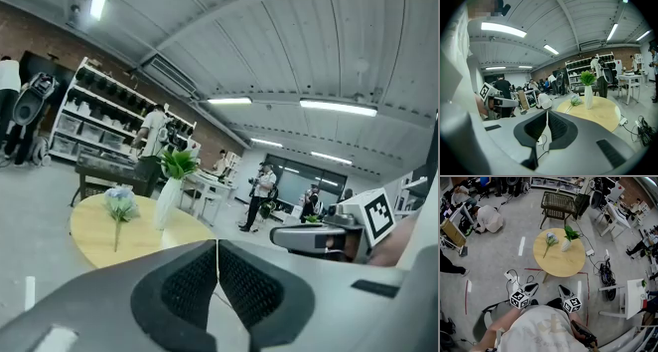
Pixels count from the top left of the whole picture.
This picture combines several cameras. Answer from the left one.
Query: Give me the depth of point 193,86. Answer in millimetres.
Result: Approximately 3277 millimetres.
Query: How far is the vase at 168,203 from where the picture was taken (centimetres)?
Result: Approximately 53.0 centimetres.
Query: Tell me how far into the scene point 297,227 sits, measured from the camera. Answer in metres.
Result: Approximately 0.228 metres.
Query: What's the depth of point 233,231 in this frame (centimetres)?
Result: Approximately 290.2 centimetres.
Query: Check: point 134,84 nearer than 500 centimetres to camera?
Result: Yes.
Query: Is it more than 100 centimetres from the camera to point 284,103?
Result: Yes.
